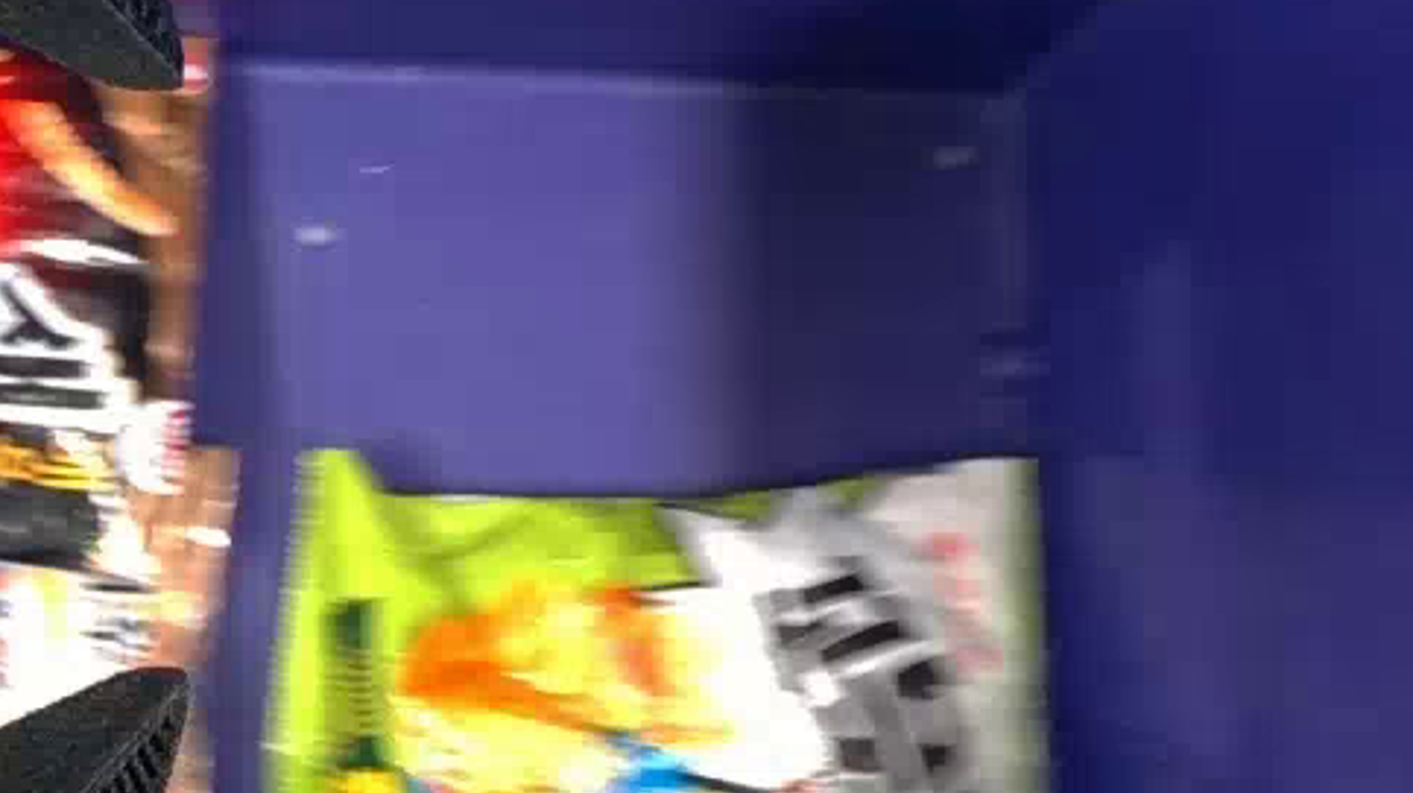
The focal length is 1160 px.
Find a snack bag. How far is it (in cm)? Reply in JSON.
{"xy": [612, 753], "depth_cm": 31.6}
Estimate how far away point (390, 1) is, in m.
0.35
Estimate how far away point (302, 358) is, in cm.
37.5
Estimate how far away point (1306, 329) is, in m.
0.28
